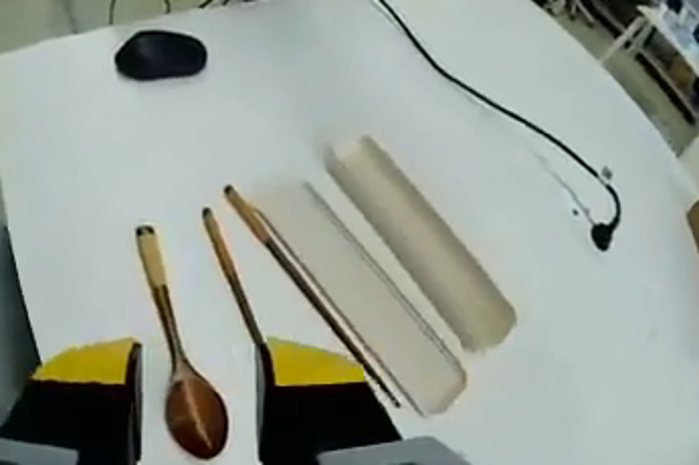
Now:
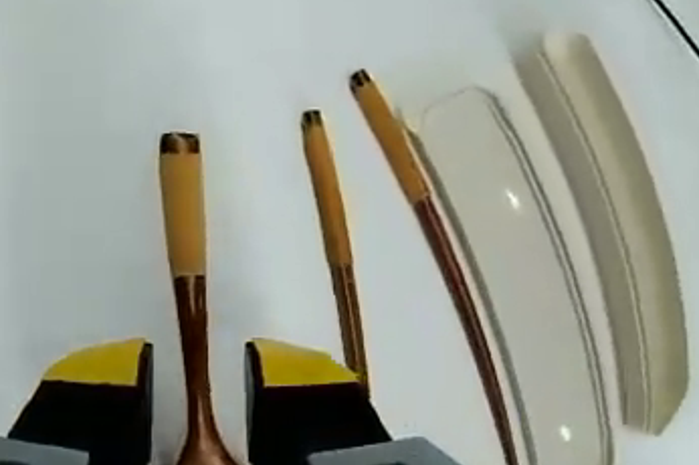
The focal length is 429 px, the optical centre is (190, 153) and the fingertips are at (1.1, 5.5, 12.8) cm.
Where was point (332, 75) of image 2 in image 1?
[214, 190]
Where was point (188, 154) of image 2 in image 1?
[150, 235]
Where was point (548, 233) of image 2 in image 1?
[357, 251]
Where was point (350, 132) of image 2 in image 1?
[226, 215]
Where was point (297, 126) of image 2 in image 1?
[200, 216]
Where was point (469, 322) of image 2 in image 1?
[316, 304]
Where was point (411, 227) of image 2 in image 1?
[266, 255]
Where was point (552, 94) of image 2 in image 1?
[349, 177]
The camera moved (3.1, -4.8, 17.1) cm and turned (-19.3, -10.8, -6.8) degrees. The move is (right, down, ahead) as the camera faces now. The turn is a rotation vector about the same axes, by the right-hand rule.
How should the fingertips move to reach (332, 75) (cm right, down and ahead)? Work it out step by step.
Match in image 1: (214, 190)
Lens distortion: too large to triangulate
Estimated depth ≈ 17.8 cm
Right of the camera ≈ 6.2 cm
Down from the camera ≈ -3.4 cm
Offset = (right, down, depth) - fingertips = (6.2, -3.4, 17.8) - (1.1, 5.5, 12.8) = (5.1, -8.9, 5.0) cm
Between the fingers? no
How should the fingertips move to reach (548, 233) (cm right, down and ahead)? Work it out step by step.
Match in image 1: (357, 251)
Lens distortion: too large to triangulate
Estimated depth ≈ 14.5 cm
Right of the camera ≈ 16.7 cm
Down from the camera ≈ 3.7 cm
Offset = (right, down, depth) - fingertips = (16.7, 3.7, 14.5) - (1.1, 5.5, 12.8) = (15.6, -1.8, 1.7) cm
Between the fingers? no
